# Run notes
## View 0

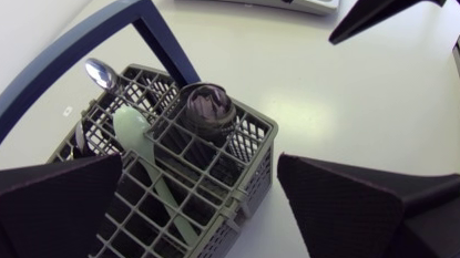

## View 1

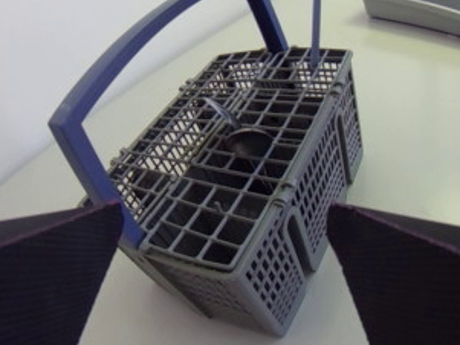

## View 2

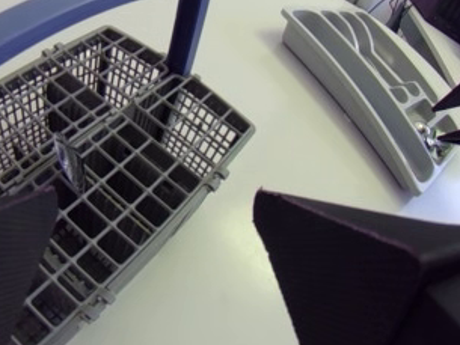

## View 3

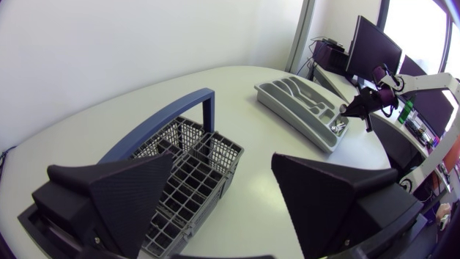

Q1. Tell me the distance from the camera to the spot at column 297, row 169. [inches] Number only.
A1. 3.1

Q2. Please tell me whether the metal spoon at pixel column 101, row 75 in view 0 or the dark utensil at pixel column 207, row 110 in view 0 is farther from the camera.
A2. metal spoon

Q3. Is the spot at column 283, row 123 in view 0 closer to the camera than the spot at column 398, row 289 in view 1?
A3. Nope

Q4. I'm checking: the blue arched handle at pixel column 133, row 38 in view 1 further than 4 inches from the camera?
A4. Yep

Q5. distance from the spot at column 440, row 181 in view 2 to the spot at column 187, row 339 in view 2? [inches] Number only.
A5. 19.1

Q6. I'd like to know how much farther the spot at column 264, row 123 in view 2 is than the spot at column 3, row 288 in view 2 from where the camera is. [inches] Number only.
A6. 14.1

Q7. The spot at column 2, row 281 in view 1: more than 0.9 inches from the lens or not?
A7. Yep

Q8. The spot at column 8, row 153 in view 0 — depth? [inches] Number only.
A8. 13.5

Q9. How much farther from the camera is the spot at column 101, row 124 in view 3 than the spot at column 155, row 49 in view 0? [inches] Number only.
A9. 10.6

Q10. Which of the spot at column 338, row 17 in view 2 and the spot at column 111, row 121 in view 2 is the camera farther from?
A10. spot at column 338, row 17 in view 2

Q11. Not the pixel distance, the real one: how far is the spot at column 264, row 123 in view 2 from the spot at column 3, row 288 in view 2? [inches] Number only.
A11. 15.1

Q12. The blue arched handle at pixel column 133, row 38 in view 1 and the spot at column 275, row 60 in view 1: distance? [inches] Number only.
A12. 6.3

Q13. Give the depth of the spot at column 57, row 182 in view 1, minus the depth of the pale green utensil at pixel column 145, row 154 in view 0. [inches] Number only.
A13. 14.1

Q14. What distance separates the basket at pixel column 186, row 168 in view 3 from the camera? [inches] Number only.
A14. 9.5

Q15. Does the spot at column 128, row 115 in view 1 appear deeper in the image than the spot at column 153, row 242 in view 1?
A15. Yep

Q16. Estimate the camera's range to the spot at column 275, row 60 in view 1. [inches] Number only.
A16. 11.7

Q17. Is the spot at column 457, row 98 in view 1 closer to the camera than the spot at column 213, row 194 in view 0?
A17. Nope

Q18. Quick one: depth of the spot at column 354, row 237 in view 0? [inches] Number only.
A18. 2.3

